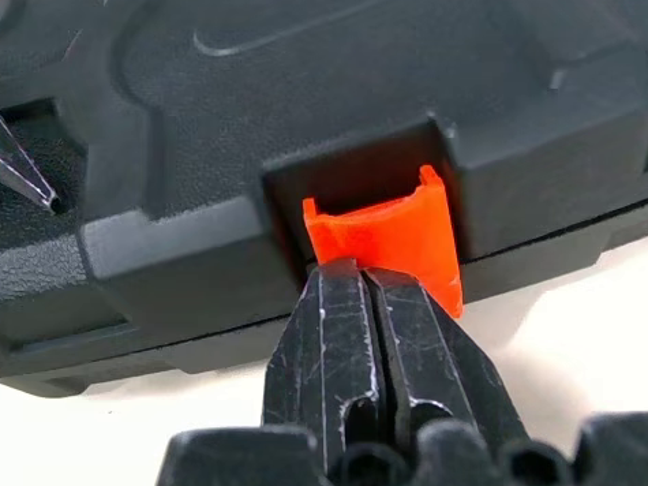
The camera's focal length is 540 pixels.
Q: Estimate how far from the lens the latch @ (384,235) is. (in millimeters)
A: 99 millimetres.
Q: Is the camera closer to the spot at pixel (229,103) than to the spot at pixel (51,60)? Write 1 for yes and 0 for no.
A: 1
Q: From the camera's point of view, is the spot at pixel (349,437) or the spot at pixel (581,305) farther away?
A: The spot at pixel (581,305).
